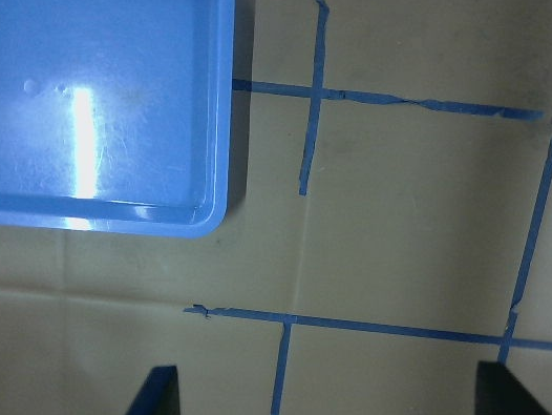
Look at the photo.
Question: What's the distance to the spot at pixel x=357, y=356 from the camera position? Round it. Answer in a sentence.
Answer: From where the picture was taken, the spot at pixel x=357, y=356 is about 54 cm away.

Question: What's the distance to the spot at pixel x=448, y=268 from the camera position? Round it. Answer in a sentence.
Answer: From where the picture was taken, the spot at pixel x=448, y=268 is about 51 cm away.

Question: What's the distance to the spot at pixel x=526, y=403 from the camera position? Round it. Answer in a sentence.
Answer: From where the picture was taken, the spot at pixel x=526, y=403 is about 12 cm away.

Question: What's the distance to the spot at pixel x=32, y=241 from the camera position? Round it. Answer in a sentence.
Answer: From where the picture was taken, the spot at pixel x=32, y=241 is about 52 cm away.

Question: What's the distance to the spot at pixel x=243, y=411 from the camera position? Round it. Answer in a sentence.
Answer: From where the picture was taken, the spot at pixel x=243, y=411 is about 56 cm away.

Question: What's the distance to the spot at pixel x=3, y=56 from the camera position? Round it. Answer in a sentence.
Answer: From where the picture was taken, the spot at pixel x=3, y=56 is about 47 cm away.

